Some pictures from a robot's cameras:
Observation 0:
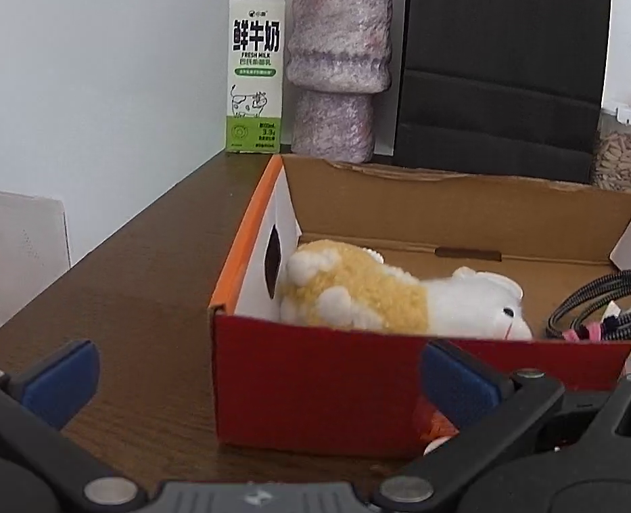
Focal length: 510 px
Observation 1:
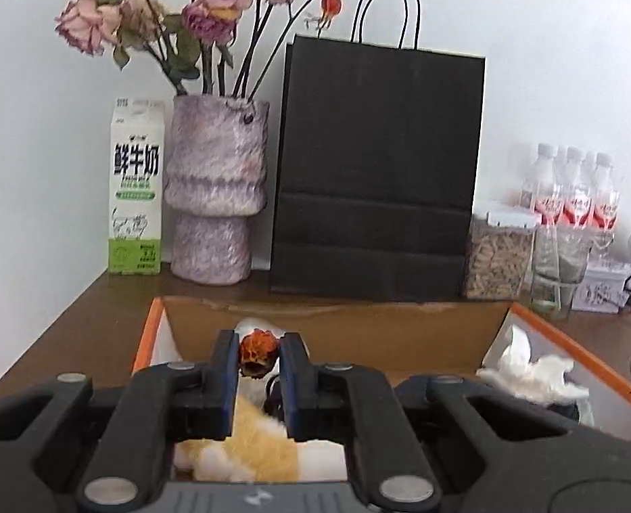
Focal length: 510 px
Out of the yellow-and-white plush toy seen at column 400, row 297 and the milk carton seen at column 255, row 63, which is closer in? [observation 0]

The yellow-and-white plush toy.

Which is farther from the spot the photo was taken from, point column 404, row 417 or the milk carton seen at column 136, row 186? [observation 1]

The milk carton seen at column 136, row 186.

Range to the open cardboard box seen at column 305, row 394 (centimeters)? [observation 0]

Approx. 19.3 centimeters.

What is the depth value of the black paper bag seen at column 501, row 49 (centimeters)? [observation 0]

Approx. 54.3 centimeters.

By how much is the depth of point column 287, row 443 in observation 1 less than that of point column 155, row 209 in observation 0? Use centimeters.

20.0 centimeters.

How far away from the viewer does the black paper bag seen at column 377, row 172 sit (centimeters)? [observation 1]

Approx. 63.8 centimeters.

